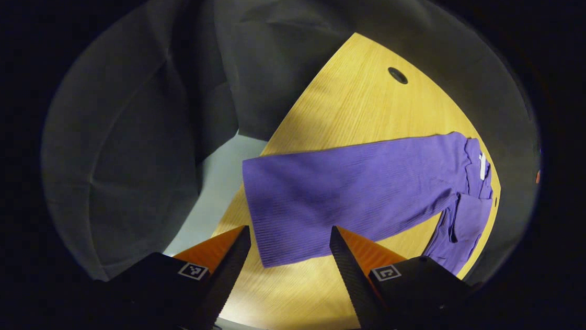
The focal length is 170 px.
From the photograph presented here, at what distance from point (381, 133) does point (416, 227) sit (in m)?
0.19

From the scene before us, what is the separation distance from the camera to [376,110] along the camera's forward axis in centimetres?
23.3

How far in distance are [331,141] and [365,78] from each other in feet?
0.57

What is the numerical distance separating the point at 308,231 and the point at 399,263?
117 mm

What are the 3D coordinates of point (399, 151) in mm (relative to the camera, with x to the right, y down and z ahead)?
(166, -23, 221)

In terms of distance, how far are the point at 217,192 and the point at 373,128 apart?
2.613 ft

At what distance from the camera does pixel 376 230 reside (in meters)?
0.19

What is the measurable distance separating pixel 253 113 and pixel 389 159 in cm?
70.8

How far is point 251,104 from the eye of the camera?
70.2cm

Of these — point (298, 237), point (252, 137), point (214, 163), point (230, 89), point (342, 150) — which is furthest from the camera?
point (252, 137)

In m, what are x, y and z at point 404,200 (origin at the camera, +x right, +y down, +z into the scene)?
(0.169, 0.060, 0.206)

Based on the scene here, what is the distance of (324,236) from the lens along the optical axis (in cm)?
17.4

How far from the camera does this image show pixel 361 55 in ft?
0.88

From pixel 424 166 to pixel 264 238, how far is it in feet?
0.94

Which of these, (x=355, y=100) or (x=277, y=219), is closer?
(x=277, y=219)

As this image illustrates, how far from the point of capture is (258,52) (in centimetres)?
42.8

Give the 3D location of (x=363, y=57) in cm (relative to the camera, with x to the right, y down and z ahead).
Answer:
(15.3, -26.3, 26.6)

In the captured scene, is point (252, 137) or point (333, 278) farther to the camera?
point (252, 137)

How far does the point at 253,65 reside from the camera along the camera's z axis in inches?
18.97

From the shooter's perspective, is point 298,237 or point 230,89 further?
point 230,89

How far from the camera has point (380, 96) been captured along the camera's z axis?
24.3cm

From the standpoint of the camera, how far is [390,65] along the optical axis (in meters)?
0.28

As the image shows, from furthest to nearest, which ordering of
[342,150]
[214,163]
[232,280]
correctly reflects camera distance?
[214,163] > [342,150] > [232,280]
